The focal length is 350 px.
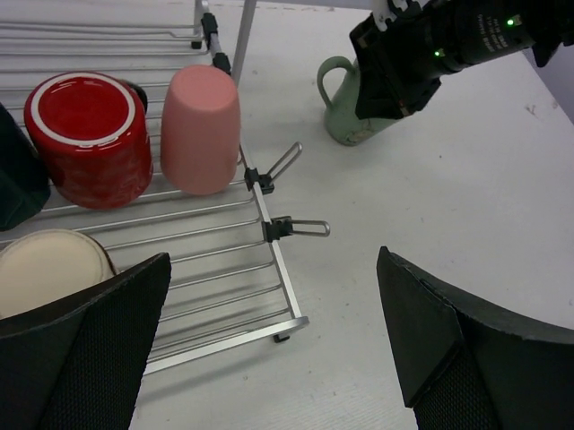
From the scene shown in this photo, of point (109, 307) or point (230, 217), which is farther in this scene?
point (230, 217)

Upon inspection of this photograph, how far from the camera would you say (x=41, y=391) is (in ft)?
0.28

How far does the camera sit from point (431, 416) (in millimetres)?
80

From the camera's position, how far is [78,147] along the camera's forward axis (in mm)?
245

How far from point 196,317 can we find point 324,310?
0.14 m

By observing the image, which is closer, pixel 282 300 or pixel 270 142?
pixel 282 300

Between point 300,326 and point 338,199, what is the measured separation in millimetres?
207

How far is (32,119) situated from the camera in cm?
24.5

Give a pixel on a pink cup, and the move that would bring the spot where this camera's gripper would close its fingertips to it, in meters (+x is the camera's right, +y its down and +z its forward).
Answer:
[202,125], offset (-0.063, -0.097, 0.126)

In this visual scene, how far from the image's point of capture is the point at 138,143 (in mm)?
276

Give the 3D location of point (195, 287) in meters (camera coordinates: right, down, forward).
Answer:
(-0.098, 0.071, 0.356)

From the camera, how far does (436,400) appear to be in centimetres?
7.5

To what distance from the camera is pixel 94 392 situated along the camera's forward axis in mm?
103

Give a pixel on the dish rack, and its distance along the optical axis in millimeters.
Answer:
(216, 260), 374 millimeters

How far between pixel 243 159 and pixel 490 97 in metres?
0.54

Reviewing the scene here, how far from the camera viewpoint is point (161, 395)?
0.31m

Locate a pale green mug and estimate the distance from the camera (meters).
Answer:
(345,121), 0.447 meters

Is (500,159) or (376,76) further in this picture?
(500,159)

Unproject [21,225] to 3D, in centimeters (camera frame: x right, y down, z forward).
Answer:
(-26.2, 0.7, 33.4)

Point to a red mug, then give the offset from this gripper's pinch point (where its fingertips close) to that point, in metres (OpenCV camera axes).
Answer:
(91, 134), offset (-0.139, -0.085, 0.104)

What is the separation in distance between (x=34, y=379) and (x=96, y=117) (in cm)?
22.8
